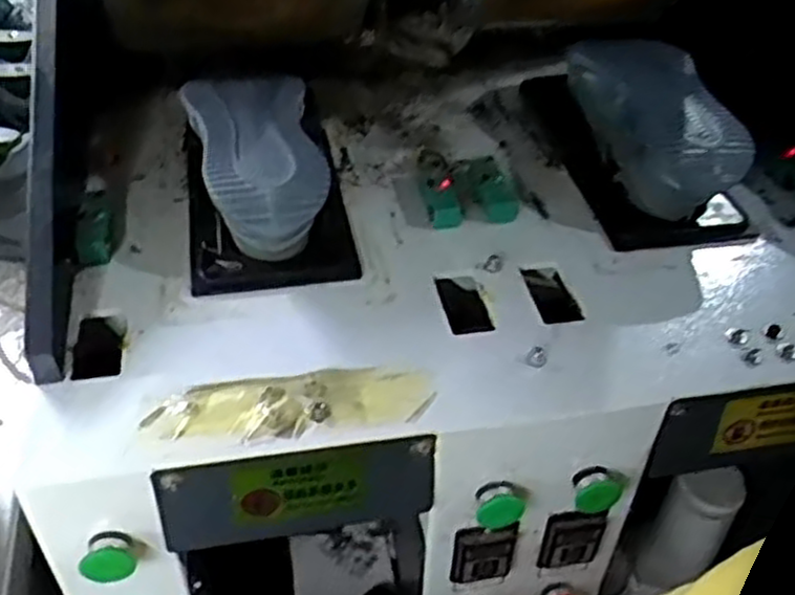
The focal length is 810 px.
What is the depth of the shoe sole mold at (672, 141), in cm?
84.3
